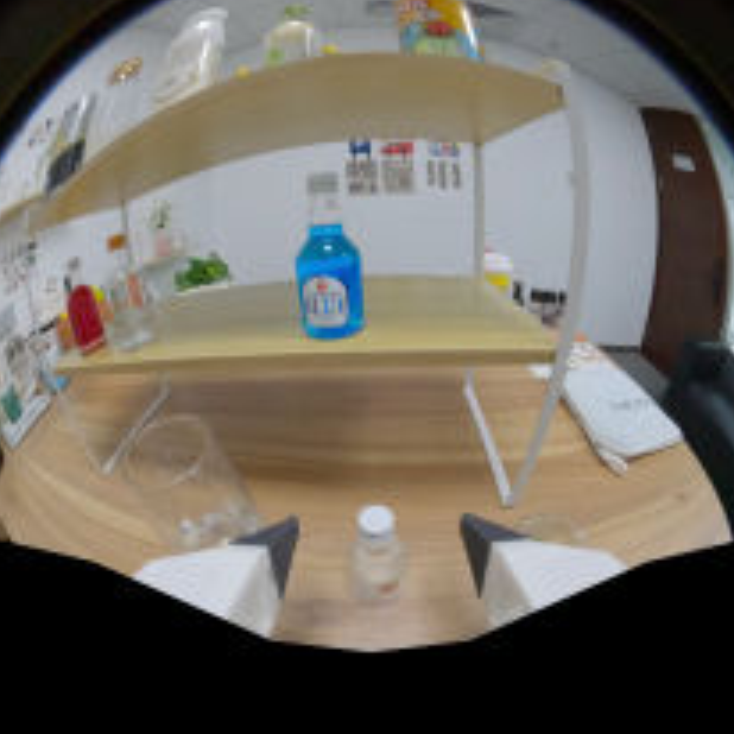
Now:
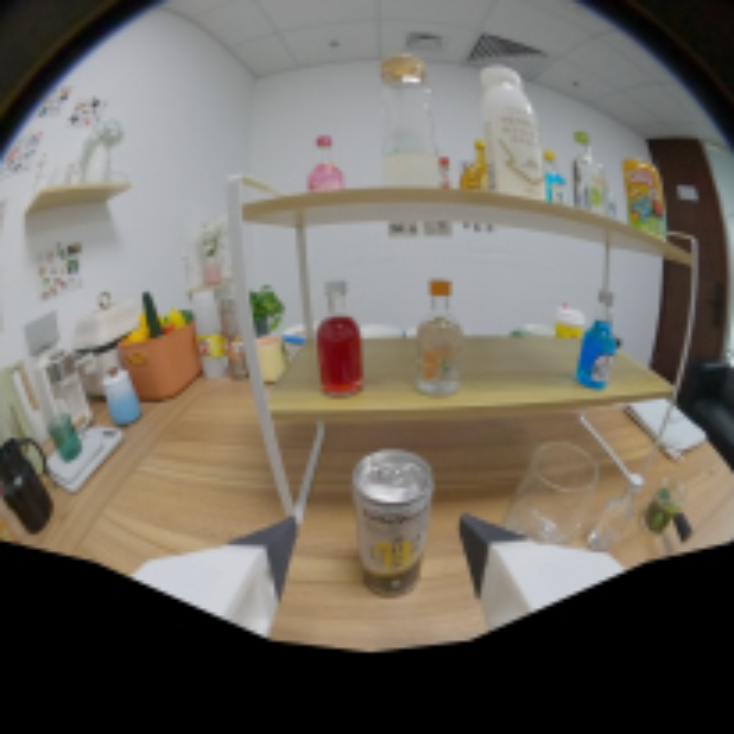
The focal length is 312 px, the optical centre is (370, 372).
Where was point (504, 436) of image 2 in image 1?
[336, 403]
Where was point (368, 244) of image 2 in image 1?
hidden
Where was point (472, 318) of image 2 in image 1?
hidden
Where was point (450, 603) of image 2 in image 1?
hidden
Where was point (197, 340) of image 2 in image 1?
hidden
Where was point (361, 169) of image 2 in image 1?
hidden
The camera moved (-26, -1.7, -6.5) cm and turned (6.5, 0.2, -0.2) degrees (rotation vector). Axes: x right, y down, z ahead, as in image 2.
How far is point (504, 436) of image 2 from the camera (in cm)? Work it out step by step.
Match in image 1: (336, 403)
Lens distortion: too large to triangulate
Depth by eye ~ 46.1 cm
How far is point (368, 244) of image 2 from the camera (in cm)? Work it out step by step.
Match in image 1: hidden, so can't triangulate
Depth by eye ~ 188.5 cm
